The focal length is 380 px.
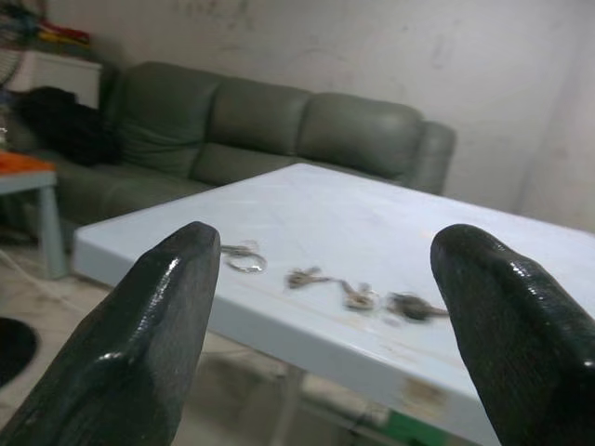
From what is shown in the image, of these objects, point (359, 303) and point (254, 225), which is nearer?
point (359, 303)

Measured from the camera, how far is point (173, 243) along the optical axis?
81 millimetres

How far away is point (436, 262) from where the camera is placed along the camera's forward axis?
0.334 ft

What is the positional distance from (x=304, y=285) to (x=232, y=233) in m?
0.134

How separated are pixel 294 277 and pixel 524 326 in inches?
13.44

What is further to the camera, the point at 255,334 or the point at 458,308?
the point at 255,334

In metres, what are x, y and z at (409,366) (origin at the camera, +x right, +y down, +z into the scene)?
(0.090, 0.120, 0.305)

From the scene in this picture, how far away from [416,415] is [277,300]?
14.9cm

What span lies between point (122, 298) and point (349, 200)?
726 millimetres

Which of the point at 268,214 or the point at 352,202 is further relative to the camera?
the point at 352,202

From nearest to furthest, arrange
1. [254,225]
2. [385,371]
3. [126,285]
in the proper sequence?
[126,285] → [385,371] → [254,225]

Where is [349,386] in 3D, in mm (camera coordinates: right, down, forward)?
(42, 138, 310)

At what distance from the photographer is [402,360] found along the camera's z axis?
31.1 centimetres

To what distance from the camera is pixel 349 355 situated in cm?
31.0

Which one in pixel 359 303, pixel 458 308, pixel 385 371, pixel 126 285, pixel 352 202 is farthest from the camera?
pixel 352 202

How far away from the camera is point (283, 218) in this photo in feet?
1.880

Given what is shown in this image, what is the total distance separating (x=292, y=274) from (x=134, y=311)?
35.0 cm

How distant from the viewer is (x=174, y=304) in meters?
0.067

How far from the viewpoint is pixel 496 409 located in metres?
0.073

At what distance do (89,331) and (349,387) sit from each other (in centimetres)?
28.8

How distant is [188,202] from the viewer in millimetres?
559

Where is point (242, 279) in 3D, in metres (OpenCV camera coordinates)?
(-0.055, 0.061, 0.377)

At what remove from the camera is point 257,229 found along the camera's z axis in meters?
0.508
